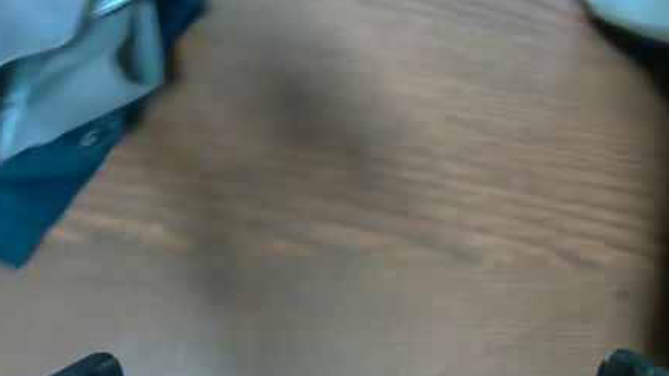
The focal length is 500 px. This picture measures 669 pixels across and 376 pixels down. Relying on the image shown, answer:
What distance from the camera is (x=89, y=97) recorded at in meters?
0.246

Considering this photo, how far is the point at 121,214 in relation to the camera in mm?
299

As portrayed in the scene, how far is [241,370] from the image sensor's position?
0.282 metres

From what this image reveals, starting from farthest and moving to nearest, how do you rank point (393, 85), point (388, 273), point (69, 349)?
point (393, 85) → point (388, 273) → point (69, 349)

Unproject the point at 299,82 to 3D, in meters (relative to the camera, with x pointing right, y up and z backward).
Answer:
(-0.023, 0.073, -0.348)

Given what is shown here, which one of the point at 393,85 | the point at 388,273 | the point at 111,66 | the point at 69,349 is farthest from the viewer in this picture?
the point at 393,85

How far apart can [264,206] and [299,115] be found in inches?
2.68

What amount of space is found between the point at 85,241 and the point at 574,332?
0.311 meters

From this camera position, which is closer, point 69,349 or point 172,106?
point 69,349

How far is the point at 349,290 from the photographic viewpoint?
0.306 meters

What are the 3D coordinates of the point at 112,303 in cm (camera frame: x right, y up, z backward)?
(-12.3, -6.4, -28.2)

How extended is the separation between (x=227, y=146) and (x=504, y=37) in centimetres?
23.4

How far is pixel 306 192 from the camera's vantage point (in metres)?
0.323

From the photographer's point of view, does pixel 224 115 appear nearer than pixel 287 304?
No

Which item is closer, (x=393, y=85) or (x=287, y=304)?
(x=287, y=304)

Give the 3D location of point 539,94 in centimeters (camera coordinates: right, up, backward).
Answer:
(15.9, 7.3, -38.0)

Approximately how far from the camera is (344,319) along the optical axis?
11.80 inches

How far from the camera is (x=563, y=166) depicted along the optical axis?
0.362 m

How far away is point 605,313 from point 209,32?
333 mm

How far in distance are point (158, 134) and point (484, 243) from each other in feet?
0.730

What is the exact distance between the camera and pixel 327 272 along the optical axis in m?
0.308

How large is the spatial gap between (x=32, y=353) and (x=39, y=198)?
0.270ft

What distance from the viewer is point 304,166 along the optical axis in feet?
1.076
